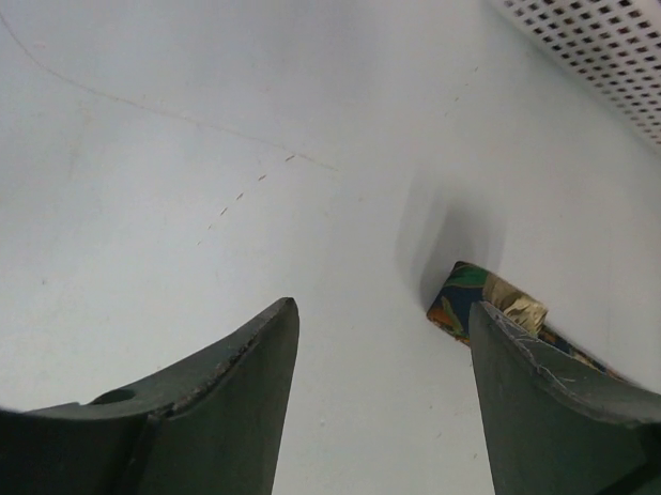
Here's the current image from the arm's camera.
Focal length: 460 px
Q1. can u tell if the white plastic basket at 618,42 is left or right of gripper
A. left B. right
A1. B

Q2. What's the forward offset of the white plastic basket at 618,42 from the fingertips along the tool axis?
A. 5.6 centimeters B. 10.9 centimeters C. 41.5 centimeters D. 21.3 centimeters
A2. D

